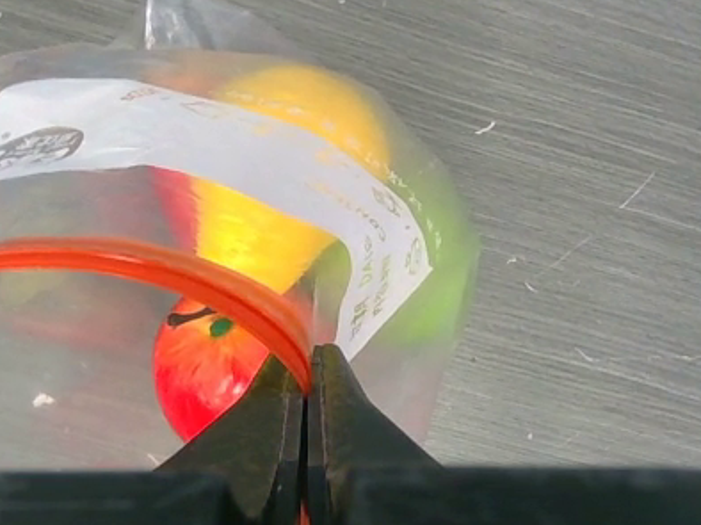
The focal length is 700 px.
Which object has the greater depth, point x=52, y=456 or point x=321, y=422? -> Point x=52, y=456
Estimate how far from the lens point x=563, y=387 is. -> 0.388 m
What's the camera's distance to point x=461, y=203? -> 0.377 m
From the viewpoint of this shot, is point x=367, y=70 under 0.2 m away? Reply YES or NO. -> NO
